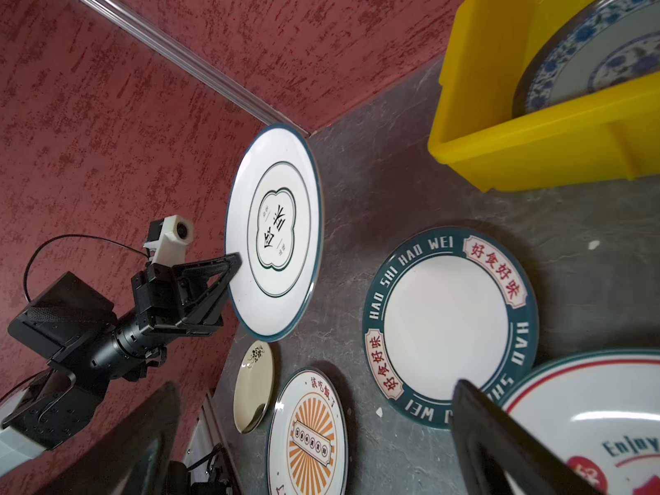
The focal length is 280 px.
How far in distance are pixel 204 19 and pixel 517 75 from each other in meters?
0.590

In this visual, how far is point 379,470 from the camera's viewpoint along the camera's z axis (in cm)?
29.3

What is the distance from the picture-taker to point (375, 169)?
479 millimetres

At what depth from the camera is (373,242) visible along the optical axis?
1.371 feet

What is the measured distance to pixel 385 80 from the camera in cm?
55.8

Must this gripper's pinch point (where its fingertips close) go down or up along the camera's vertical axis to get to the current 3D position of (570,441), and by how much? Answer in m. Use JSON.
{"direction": "down", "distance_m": 0.066}

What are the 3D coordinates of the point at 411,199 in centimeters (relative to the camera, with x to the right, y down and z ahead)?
(11.0, -6.2, 38.7)

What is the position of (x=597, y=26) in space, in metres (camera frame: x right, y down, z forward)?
(0.232, -0.180, 0.255)

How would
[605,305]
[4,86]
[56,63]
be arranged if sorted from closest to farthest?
[605,305] → [4,86] → [56,63]

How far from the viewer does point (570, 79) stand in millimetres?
263

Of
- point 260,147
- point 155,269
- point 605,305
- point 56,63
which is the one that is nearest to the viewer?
point 605,305

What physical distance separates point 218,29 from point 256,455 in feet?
2.547

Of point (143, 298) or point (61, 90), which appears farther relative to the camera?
point (61, 90)

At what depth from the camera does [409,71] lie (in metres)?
0.503

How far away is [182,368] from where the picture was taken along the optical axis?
711 mm

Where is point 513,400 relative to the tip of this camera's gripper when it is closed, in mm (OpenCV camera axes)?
(135, 52, 112)

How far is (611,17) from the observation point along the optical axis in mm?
249

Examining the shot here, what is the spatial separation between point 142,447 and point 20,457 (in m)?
0.380

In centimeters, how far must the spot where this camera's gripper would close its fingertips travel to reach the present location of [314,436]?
33.2

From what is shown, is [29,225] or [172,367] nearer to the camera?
[29,225]

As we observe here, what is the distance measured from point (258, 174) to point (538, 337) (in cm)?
27.6

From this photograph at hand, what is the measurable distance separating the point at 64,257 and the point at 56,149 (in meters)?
0.217

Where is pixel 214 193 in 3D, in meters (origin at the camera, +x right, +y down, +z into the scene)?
(-0.317, -0.138, 0.735)

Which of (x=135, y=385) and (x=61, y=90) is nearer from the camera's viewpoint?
(x=61, y=90)

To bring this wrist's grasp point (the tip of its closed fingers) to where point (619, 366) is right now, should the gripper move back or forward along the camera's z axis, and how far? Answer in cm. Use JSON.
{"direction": "forward", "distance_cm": 8.0}

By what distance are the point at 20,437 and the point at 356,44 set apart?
68.9 centimetres

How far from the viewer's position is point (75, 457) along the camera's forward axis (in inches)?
23.46
